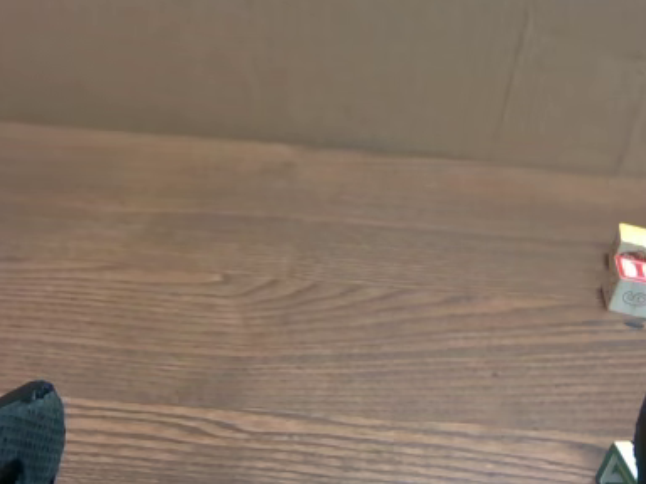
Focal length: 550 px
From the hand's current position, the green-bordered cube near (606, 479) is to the right.
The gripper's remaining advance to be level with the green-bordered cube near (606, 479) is 0.119 meters.
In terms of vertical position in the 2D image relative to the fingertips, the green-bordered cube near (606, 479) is further down.
